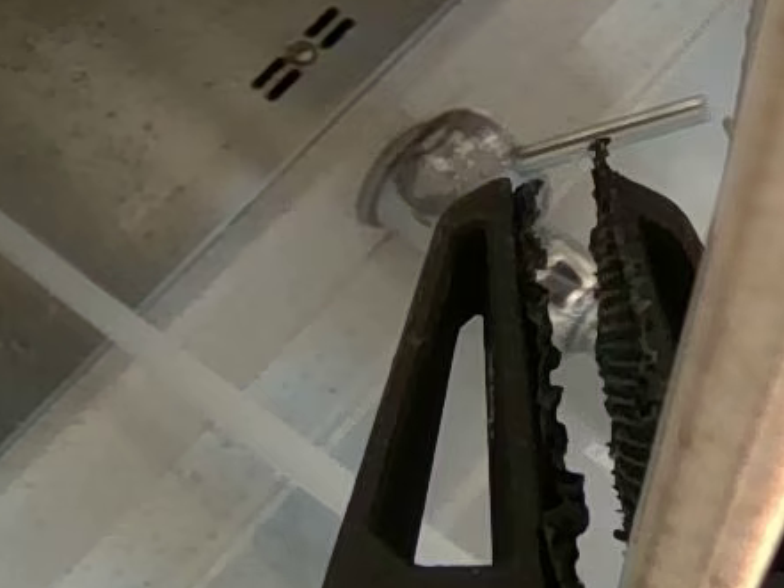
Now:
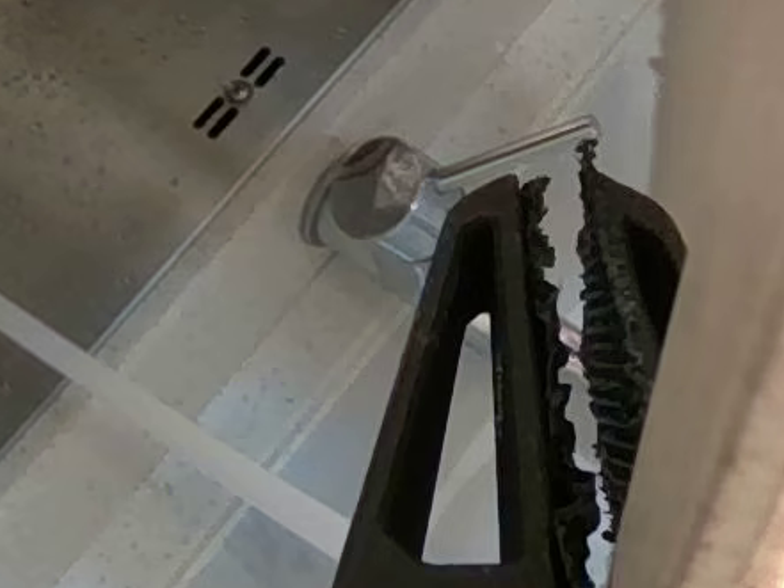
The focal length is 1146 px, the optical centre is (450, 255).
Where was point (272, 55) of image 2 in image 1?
[341, 17]
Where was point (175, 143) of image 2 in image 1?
[231, 102]
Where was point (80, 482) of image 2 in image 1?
[104, 464]
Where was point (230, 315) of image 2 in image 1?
[276, 294]
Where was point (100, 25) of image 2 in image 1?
out of view
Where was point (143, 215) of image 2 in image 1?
[191, 179]
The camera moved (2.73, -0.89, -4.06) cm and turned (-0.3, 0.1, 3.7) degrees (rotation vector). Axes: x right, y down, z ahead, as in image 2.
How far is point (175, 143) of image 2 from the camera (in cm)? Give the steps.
In image 1: (231, 102)
Lens distortion: small
With the camera's turn undone = (231, 102) rotated by (0.3, -0.1, -3.7) degrees = (219, 110)
Disparity in x = 219 - 175 = 44 px
Pixels from centre = 219 - 450 = -231 px
Depth = (focal length * move right - pixels from centre * move ahead) / disparity = (1146 * 2.73 - (-231) * (-4.06)) / 44 = (3128.58 - 937.86) / 44 = 2190.72 / 44 = 49.8 cm
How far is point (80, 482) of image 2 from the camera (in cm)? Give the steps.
In image 1: (104, 464)
Lens distortion: small
With the camera's turn undone = (104, 464) rotated by (0.3, -0.1, -3.7) degrees = (116, 480)
Disparity in x = 116 - 80 = 36 px
Pixels from centre = 116 - 450 = -334 px
Depth = (focal length * move right - pixels from centre * move ahead) / disparity = (1146 * 2.73 - (-334) * (-4.06)) / 36 = (3128.58 - 1356.04) / 36 = 1772.54 / 36 = 49.2 cm
